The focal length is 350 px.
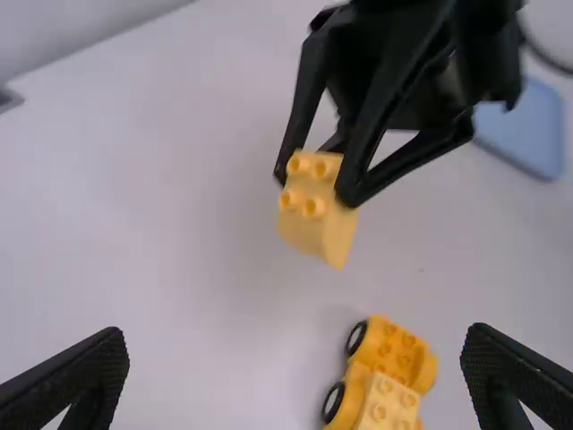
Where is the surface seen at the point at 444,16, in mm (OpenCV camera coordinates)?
(56, -75, 129)

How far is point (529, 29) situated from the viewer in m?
0.710

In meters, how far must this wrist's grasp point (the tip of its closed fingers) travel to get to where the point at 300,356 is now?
0.172

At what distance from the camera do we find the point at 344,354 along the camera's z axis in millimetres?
263

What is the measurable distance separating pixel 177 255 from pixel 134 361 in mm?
80

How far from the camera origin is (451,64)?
0.143 m

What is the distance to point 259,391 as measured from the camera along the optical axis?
23.3 cm

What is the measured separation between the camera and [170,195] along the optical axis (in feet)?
0.988

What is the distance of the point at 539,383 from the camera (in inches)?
2.62

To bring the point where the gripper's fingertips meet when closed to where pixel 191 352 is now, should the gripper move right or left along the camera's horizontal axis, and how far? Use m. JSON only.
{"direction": "left", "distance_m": 0.070}

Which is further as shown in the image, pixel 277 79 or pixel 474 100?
pixel 277 79

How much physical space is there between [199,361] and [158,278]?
0.224ft

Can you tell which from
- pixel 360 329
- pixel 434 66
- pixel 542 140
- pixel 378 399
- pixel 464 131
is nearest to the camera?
pixel 434 66

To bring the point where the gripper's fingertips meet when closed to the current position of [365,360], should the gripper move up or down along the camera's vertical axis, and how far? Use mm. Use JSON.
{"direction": "down", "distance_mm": 64}

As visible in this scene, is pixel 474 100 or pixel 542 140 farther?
pixel 542 140

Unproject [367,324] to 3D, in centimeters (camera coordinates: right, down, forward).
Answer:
(5.4, 7.8, 25.7)

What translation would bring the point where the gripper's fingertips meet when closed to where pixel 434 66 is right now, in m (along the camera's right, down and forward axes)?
(0.056, -0.095, 0.045)

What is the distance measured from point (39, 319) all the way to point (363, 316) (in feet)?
0.751

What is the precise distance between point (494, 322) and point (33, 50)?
1.709 feet

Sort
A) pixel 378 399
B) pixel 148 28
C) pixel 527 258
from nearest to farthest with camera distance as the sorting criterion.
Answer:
1. pixel 378 399
2. pixel 527 258
3. pixel 148 28

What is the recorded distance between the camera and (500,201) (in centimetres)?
41.9

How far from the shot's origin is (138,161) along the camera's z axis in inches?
12.29

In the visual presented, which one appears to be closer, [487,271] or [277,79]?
[487,271]

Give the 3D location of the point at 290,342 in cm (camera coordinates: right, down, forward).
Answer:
(-0.3, 9.2, 25.7)

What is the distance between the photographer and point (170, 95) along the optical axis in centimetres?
37.1

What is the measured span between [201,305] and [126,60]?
11.69 inches

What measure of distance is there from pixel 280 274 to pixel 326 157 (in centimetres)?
15.8
